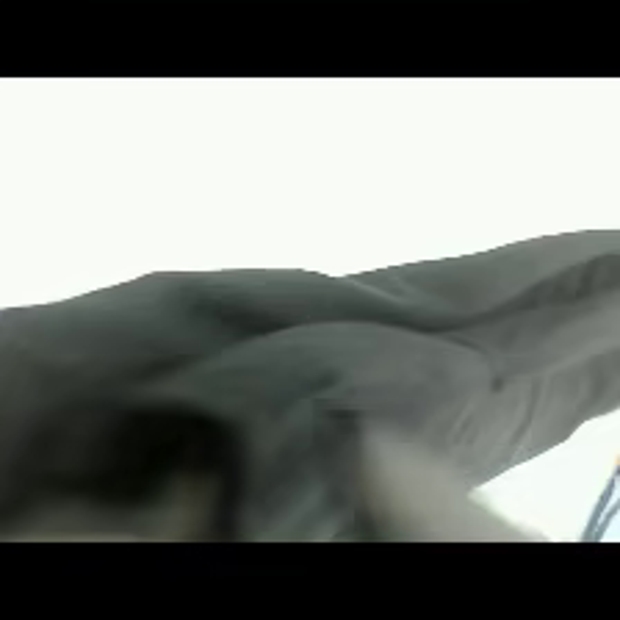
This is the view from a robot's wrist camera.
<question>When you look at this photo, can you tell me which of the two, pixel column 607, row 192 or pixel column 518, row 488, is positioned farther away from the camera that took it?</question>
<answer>Looks like pixel column 518, row 488.</answer>
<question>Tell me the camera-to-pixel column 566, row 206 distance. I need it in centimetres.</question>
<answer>Close to 35.5cm.</answer>
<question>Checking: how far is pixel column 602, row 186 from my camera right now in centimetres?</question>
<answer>The camera is 37.5cm from pixel column 602, row 186.</answer>
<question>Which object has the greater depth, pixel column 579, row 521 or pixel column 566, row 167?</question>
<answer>Pixel column 579, row 521 sits farther back.</answer>
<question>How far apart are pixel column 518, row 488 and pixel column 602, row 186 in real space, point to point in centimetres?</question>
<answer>That's roughly 24.6cm.</answer>
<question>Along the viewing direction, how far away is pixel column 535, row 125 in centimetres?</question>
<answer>About 30.1cm from the camera.</answer>
